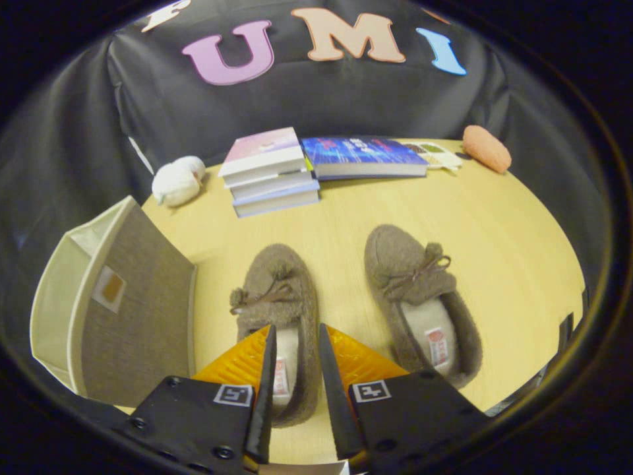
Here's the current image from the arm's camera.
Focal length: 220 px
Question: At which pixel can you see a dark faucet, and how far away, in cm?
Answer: dark faucet not found

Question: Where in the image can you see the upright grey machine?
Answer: upright grey machine not found

Question: Determine the distance from the spot at (471, 274) to the spot at (237, 280). Answer in cm.
Answer: roughly 36.1 centimetres

Question: Locate a white plush with one point.
Answer: (177, 179)

Question: Point to the storage box.
Answer: (134, 310)

